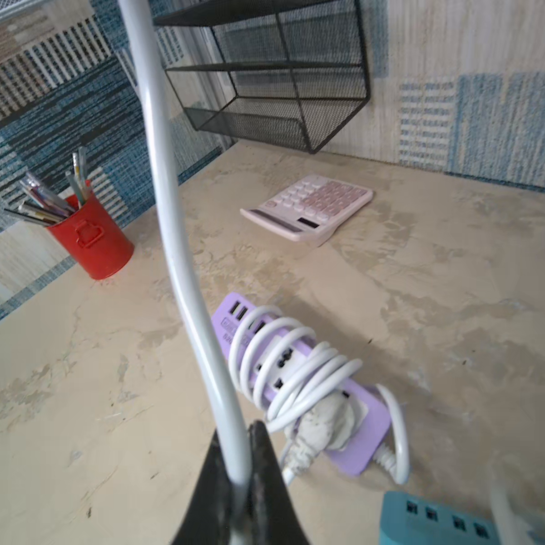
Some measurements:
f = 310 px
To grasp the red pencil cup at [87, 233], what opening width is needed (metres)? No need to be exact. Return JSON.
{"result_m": 0.11}
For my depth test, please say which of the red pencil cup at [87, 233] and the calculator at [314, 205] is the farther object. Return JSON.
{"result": "red pencil cup"}
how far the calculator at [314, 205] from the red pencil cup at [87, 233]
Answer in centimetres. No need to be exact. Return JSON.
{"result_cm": 35}
